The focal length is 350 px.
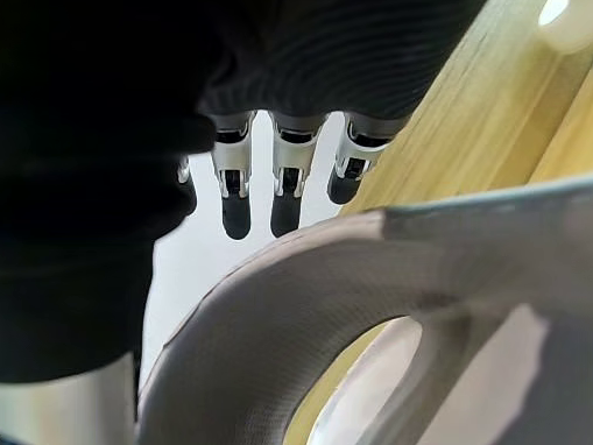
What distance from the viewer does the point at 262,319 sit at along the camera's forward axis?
0.093 meters

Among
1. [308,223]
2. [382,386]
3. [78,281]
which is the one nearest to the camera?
[78,281]

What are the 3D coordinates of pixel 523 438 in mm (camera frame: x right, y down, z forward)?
(56, 54, 89)

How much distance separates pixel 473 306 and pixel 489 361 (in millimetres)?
15

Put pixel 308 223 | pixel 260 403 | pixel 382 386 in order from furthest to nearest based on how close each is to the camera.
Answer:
1. pixel 308 223
2. pixel 382 386
3. pixel 260 403

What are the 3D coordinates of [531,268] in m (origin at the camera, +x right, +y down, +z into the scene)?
(0.054, 0.011, 0.087)

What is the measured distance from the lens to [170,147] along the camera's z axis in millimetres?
52

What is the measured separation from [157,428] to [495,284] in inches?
3.77

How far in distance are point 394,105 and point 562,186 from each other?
4.1 cm

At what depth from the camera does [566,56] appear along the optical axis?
8.82 inches

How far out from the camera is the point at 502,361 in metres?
0.096

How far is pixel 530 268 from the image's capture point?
8.8cm

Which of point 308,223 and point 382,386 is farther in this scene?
point 308,223

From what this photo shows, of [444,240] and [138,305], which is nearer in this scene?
[138,305]

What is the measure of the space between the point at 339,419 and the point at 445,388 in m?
0.053

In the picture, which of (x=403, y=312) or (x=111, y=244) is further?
(x=403, y=312)

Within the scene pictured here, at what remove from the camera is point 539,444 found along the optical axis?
0.283 feet

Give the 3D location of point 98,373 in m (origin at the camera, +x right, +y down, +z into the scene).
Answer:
(-0.033, 0.025, 0.054)

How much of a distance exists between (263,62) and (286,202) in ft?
0.279

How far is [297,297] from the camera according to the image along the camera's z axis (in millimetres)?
94

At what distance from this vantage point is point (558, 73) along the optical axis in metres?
0.220

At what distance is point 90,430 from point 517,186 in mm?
222

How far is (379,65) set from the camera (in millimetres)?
67
